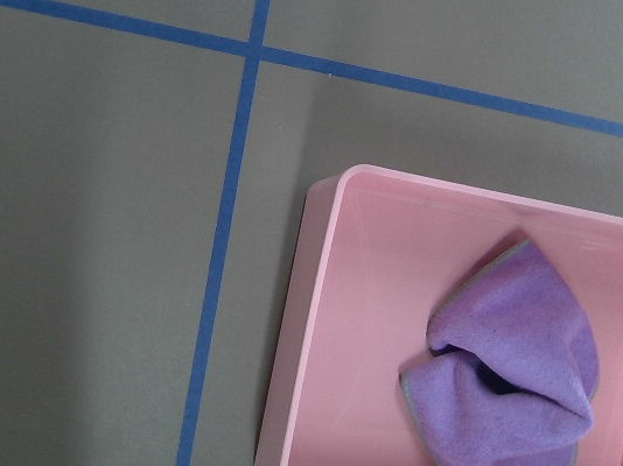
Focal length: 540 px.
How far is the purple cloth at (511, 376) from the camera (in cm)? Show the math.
True size: about 15.5 cm
Edge pixels: (421, 437), (589, 325)
Size in the image = sqrt((589 - 421)^2 + (437 - 325)^2) = 202 px
Distance from the camera = focal length * true size / size in the image = 540 * 15.5 / 202 = 41.4 cm
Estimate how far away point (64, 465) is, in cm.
37.3
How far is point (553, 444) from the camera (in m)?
0.392
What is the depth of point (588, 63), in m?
0.420
